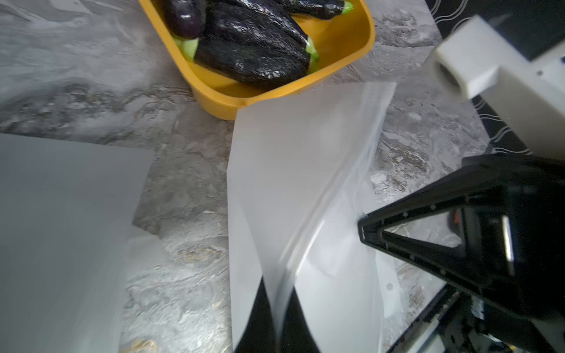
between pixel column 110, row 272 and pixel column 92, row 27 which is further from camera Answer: pixel column 92, row 27
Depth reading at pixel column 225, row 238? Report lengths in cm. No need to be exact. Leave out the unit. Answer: 21
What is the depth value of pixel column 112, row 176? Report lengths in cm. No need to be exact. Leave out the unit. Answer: 18
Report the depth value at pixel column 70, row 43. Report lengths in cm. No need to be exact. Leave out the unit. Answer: 19
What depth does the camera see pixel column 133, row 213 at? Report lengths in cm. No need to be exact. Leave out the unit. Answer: 18
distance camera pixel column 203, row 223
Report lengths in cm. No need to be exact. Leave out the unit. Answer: 20
